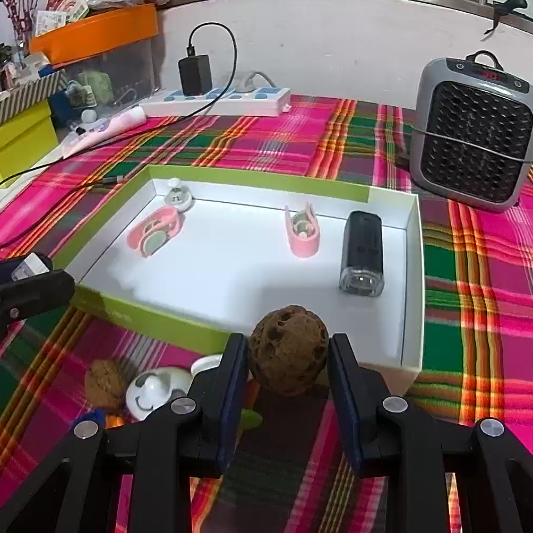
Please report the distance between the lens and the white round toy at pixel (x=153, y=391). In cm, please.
The camera is separated from the white round toy at pixel (x=153, y=391) by 13.9 centimetres.

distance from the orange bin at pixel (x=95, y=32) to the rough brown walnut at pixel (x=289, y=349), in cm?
Taking depth into account, the orange bin at pixel (x=95, y=32) and the rough brown walnut at pixel (x=289, y=349) are 61.6 centimetres apart.

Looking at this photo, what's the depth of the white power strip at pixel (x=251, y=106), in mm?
The white power strip at pixel (x=251, y=106) lies at roughly 436 millimetres from the camera.

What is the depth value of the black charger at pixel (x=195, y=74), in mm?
From the lens, the black charger at pixel (x=195, y=74) is about 441 millimetres away.

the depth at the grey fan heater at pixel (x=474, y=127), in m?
In this image, the depth of the grey fan heater at pixel (x=474, y=127) is roughly 0.224 metres.

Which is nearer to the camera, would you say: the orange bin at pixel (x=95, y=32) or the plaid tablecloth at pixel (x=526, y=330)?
Between the orange bin at pixel (x=95, y=32) and the plaid tablecloth at pixel (x=526, y=330), the one more in the foreground is the plaid tablecloth.

